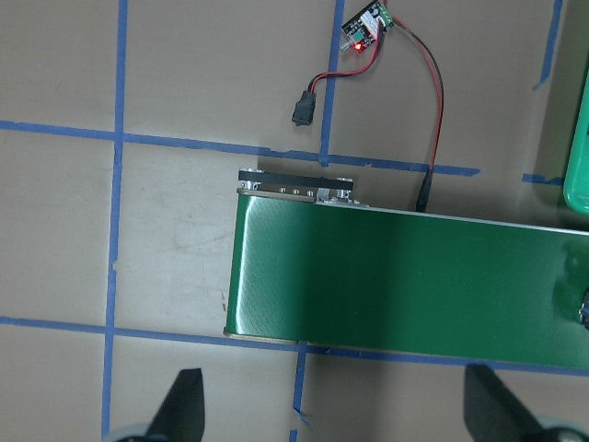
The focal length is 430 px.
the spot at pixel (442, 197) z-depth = 50.8 cm
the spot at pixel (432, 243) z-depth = 44.3 cm
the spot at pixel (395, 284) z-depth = 44.8 cm
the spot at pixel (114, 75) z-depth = 48.4 cm
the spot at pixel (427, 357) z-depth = 53.6 cm
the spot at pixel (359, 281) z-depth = 44.6 cm
